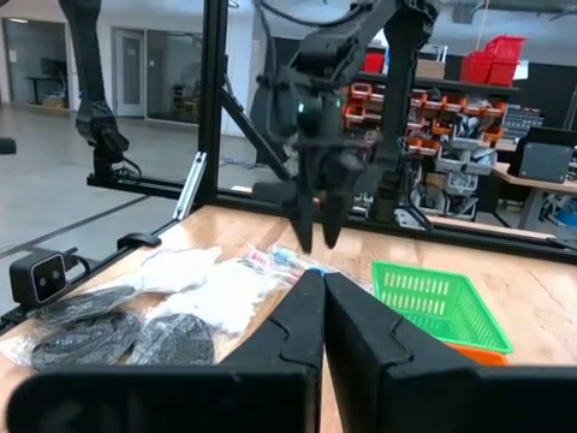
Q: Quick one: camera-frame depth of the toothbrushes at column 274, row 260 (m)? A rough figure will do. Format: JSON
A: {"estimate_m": 0.58}
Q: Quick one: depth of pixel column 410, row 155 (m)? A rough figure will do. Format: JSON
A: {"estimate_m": 0.73}
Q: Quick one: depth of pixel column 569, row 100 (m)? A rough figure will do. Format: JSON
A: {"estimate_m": 3.63}
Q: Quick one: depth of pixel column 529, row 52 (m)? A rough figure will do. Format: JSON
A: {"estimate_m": 3.84}
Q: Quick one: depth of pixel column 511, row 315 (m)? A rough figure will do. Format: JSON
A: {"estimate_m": 0.51}
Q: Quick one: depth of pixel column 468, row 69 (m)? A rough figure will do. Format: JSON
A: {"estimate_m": 2.28}
